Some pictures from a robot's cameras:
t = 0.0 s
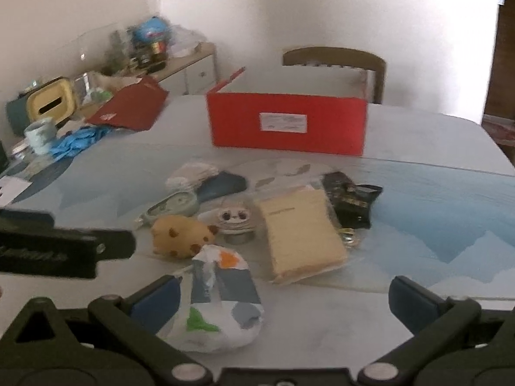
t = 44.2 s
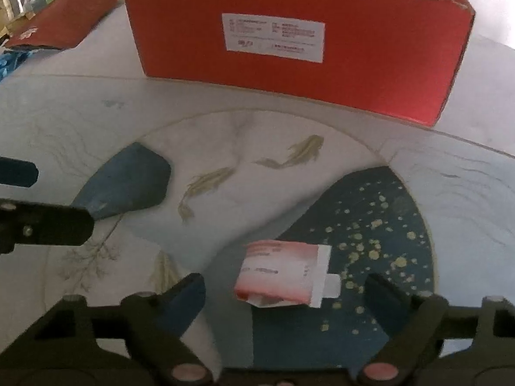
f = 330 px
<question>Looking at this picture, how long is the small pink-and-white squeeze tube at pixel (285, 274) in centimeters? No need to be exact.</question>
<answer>Approximately 5 centimeters.</answer>
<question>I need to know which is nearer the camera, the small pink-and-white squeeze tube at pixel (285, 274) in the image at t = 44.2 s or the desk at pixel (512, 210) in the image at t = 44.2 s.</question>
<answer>the small pink-and-white squeeze tube</answer>
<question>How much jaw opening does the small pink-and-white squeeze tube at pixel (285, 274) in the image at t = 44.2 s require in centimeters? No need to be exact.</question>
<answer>About 3 centimeters across.</answer>
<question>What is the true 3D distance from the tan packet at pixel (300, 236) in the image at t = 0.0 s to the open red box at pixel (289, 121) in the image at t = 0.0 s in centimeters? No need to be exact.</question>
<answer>Somewhere around 26 centimeters.</answer>
